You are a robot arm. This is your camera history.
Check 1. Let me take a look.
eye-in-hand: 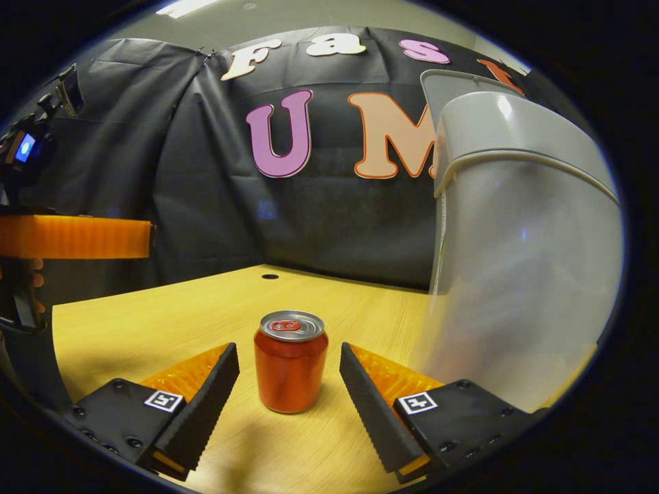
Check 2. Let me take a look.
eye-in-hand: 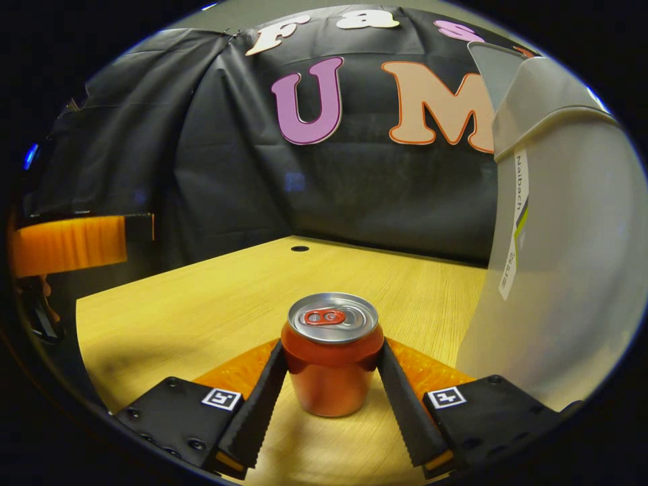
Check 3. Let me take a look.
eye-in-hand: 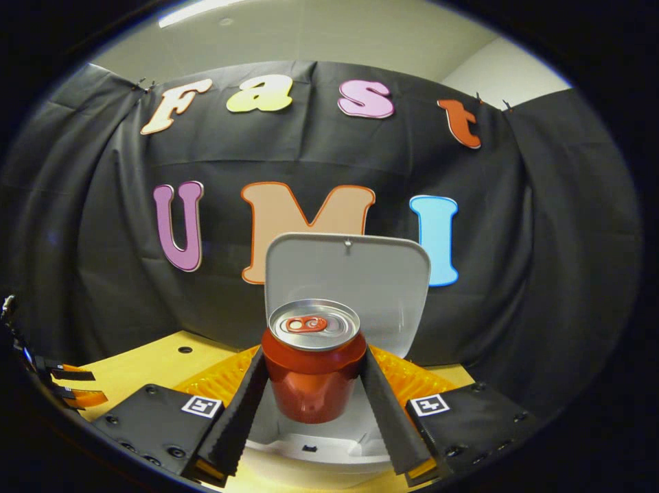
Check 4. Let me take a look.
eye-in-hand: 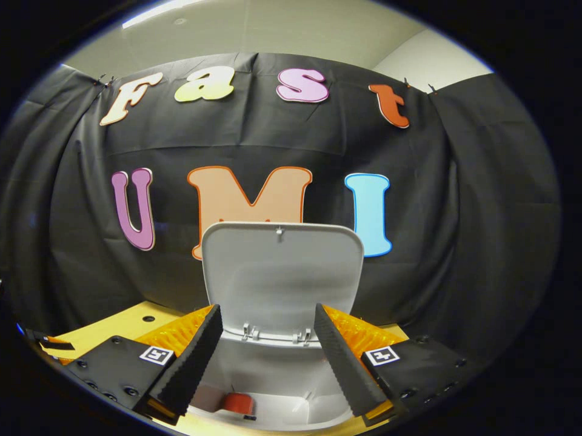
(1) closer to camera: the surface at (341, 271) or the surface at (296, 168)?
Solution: the surface at (341, 271)
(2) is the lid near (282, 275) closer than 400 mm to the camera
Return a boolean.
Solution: True
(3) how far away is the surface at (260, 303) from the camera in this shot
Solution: 214 mm, roughly.
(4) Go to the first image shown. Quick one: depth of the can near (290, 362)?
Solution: 141 mm, roughly.
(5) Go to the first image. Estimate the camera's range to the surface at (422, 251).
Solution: Estimated at 590 mm.
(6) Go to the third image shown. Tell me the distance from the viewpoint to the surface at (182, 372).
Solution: About 454 mm.
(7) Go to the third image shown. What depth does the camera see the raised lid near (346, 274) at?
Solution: Its depth is about 230 mm.
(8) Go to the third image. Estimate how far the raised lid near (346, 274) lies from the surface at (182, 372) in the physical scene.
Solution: It's about 671 mm.
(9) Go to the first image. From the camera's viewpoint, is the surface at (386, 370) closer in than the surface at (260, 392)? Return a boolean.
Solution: True
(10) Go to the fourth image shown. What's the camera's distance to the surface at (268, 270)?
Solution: Looks like 203 mm.
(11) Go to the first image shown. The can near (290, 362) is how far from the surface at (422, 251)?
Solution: I'd say 545 mm.
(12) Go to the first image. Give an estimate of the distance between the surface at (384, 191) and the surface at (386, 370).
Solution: Estimated: 546 mm.
